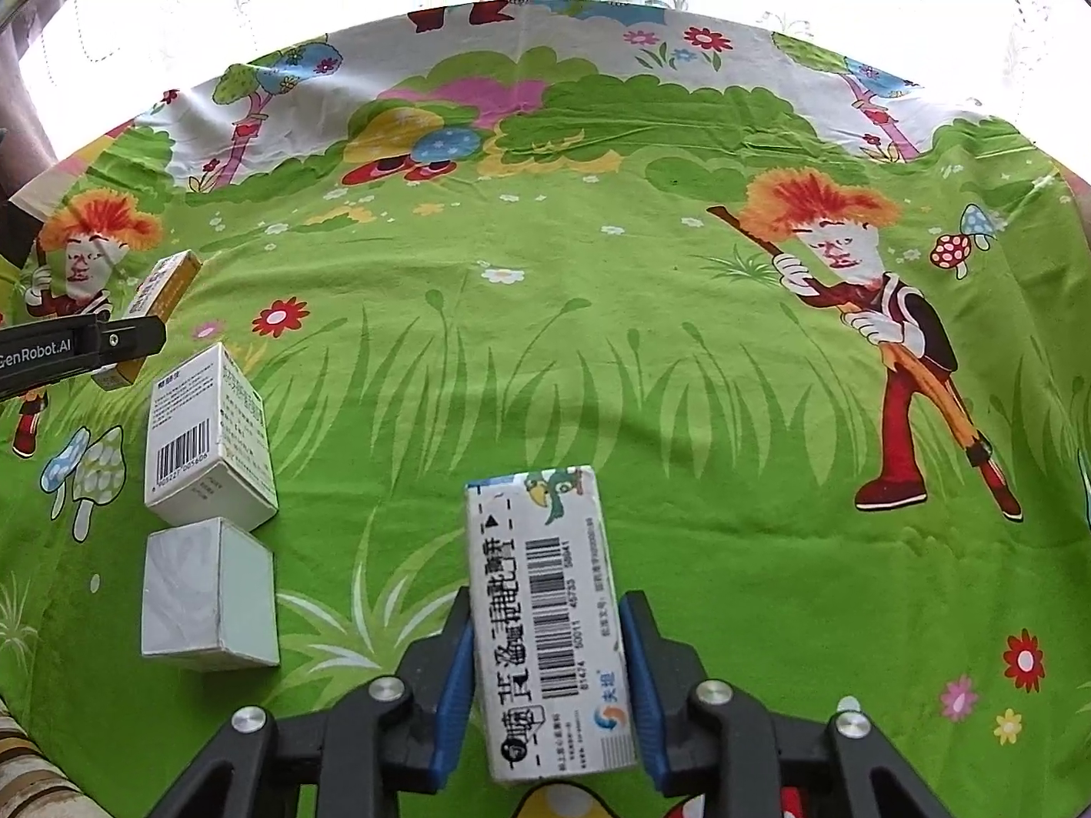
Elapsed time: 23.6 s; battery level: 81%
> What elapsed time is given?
The elapsed time is 23.6 s.
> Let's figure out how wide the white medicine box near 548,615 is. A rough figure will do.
0.03m
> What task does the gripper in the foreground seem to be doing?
Picking up or placing a small box
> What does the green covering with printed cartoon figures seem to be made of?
Fabric
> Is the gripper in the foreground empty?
No
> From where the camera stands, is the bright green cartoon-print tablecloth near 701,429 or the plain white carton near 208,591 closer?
the plain white carton
